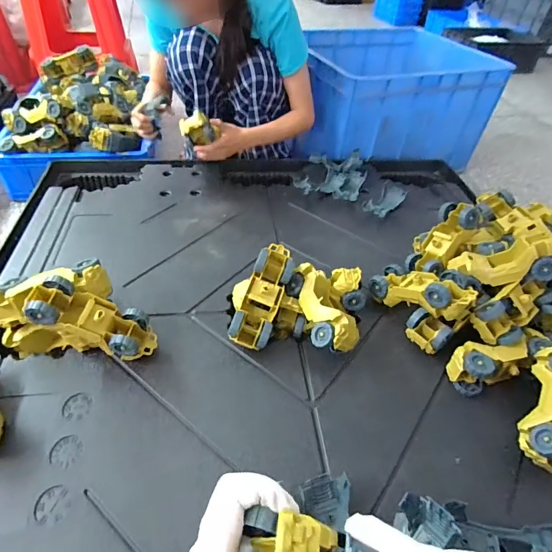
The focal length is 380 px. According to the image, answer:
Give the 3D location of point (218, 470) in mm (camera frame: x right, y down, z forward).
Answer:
(-71, 238, 464)

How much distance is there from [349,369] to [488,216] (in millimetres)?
423

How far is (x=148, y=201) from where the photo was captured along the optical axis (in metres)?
0.845

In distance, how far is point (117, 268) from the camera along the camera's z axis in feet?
2.263

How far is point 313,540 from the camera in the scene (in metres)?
0.209

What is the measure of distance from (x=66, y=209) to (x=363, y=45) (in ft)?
3.424

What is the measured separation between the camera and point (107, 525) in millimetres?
423

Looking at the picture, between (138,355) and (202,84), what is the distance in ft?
2.130

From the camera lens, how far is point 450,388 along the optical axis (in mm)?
558

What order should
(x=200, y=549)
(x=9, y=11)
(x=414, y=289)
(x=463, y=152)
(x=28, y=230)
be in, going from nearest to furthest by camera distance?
1. (x=200, y=549)
2. (x=414, y=289)
3. (x=28, y=230)
4. (x=463, y=152)
5. (x=9, y=11)

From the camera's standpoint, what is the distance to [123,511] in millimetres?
433

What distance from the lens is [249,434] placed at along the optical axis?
50.2 centimetres

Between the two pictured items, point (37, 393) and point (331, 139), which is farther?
point (331, 139)

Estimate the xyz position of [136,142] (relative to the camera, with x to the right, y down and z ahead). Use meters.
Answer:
(-0.366, -0.351, 0.998)

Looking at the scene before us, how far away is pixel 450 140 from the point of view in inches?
44.03

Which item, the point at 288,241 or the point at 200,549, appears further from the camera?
the point at 288,241

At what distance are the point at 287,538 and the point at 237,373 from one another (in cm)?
37.1

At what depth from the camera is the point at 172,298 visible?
652 mm

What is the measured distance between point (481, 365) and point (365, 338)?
17.0cm

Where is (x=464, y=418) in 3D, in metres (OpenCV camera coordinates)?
(0.260, 0.196, 0.524)

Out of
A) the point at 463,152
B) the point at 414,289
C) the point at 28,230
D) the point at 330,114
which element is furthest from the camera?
the point at 463,152

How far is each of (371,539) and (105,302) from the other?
0.457 metres

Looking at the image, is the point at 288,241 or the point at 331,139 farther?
the point at 331,139
